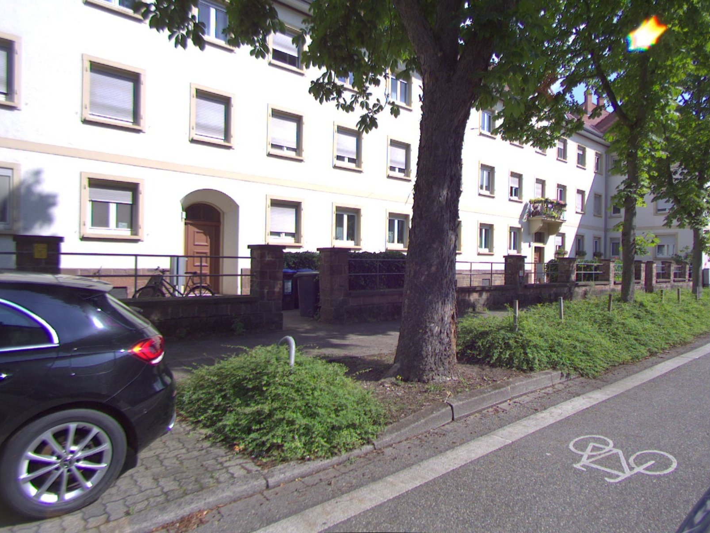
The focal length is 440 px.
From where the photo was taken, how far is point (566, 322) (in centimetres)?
714

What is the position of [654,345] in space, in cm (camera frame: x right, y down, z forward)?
(532, 136, 759)

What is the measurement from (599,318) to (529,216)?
60.7ft

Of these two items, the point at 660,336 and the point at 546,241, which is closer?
the point at 660,336

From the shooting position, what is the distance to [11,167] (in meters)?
11.1

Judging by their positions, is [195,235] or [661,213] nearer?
[195,235]

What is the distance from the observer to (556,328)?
22.7 ft

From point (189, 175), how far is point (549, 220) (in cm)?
2129

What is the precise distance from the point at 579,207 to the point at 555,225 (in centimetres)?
449

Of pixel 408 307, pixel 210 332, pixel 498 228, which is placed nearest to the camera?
pixel 408 307

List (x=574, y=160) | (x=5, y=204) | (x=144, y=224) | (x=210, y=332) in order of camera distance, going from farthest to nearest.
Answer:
(x=574, y=160) > (x=144, y=224) > (x=5, y=204) > (x=210, y=332)

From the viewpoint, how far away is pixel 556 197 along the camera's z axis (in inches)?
982

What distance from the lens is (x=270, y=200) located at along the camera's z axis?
1524cm

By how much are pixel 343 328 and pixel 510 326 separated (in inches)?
145

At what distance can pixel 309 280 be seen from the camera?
10677 millimetres

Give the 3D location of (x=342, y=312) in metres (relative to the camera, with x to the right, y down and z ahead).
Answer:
(-0.27, 0.97, 9.68)

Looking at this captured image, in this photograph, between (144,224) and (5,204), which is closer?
(5,204)

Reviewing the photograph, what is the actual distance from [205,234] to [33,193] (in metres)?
4.61

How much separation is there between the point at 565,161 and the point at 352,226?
17.5 meters

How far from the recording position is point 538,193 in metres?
26.0

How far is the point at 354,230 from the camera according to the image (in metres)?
17.9

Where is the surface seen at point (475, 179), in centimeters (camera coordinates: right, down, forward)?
(613, -426, 2205)

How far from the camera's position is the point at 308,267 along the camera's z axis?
12791mm
